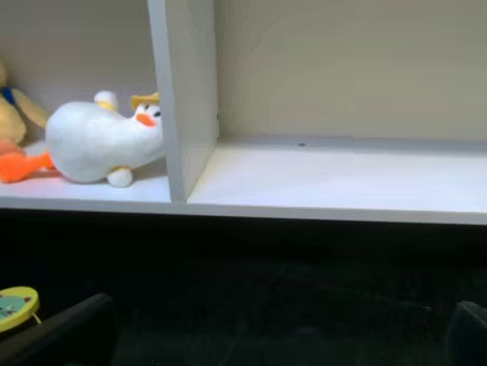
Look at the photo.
Input: Is the white divider at 182,17 to the left of the tool center point of the end effector?
Output: yep
Input: Is advancing the gripper 40 cm too little to take its fingertips up to the white divider at 182,17?
Output: nope
